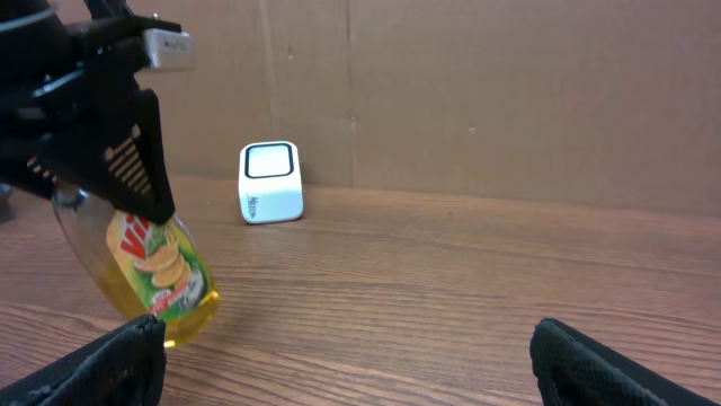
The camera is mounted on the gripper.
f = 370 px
The spot at x=492, y=153 vs the spot at x=67, y=283: is the first one farther from the camera?
yes
Give me the range from the camera to the spot at x=489, y=68. Answer in cm. Digits only.
52.7
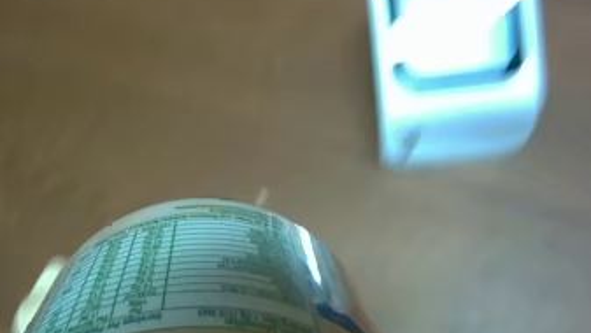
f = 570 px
The spot at x=351, y=49 vs the spot at x=195, y=332: is the first one farther from the camera?
yes
Give me the range from the camera to the spot at x=581, y=63. Answer in cm. Digits only.
40.6
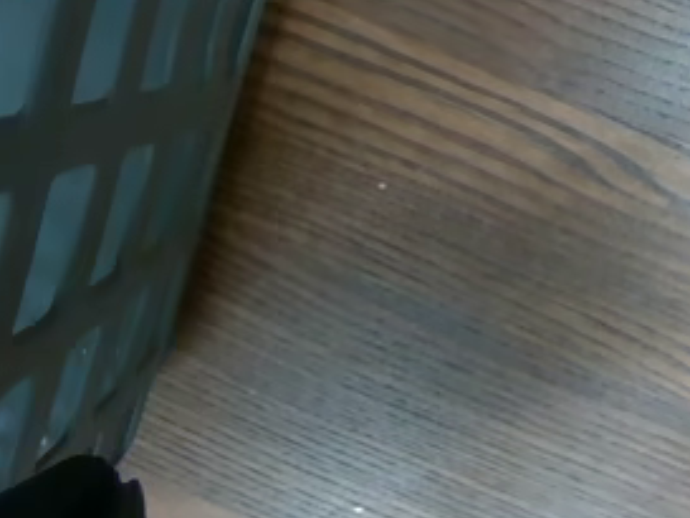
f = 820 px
Give me the range from the camera to the spot at x=572, y=56. Answer in cm. Digits only.
22.2
